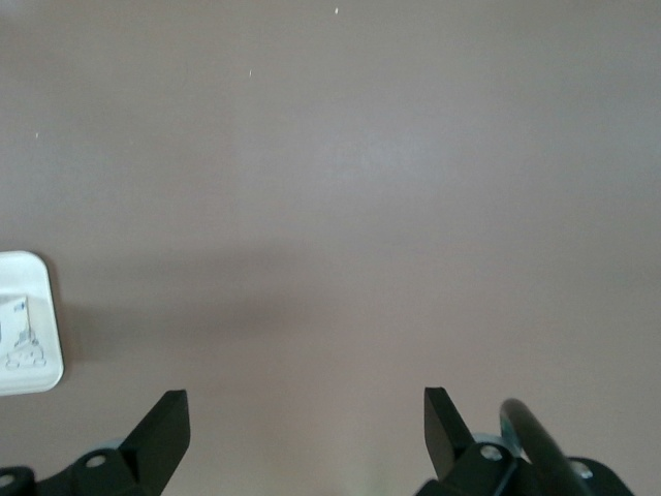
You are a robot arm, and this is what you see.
The tray at 27,362 has a depth from the camera of 62.1 cm.
The distance between the lens and the spot at pixel 558,414 is 69.8 cm.
Going straight from the spot at pixel 631,456 to the tray at 27,362 covers 104.3 cm.
Along the camera's viewing axis, the spot at pixel 140,135 is 59.3 cm out.
Of the two, the spot at pixel 272,20 and the spot at pixel 631,456, the one nearest the camera is the spot at pixel 272,20.
